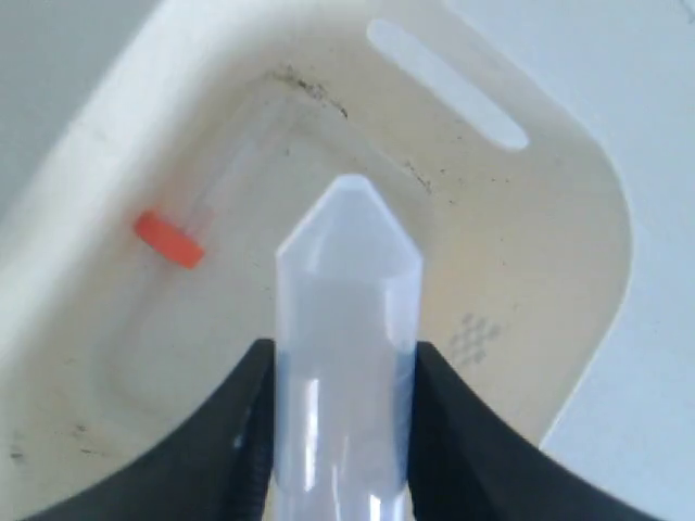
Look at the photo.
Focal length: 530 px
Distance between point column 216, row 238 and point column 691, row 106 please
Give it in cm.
30.2 cm
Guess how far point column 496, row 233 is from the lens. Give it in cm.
26.4 cm
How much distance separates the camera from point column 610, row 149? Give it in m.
0.330 m
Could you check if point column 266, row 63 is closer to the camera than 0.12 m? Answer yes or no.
no
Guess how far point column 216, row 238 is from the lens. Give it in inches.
11.5 in
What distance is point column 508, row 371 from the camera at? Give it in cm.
21.7 cm
